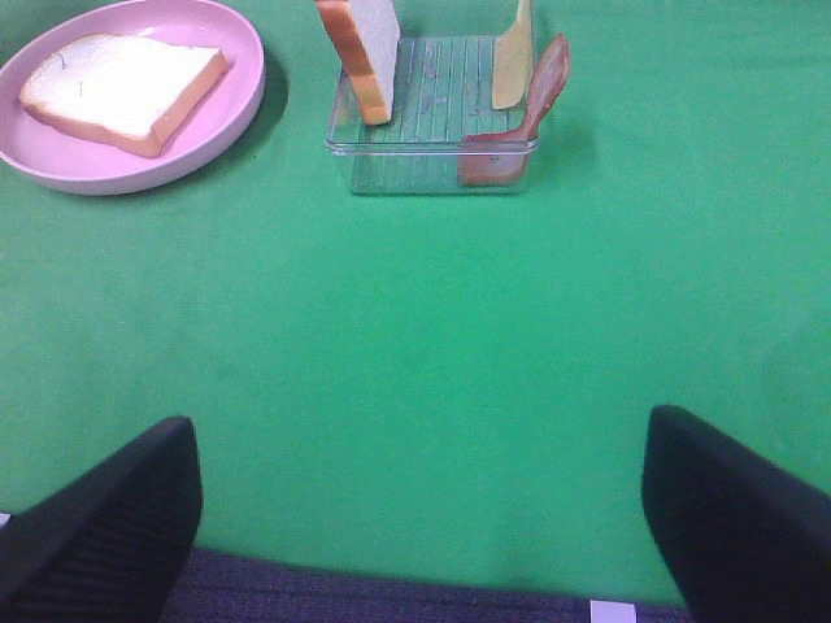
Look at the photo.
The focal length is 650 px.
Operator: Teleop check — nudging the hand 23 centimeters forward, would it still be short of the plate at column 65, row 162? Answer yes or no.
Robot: yes
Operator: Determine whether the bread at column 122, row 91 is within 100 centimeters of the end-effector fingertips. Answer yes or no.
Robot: yes
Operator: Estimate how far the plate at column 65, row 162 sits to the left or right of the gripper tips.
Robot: Probably 9.5 inches left.
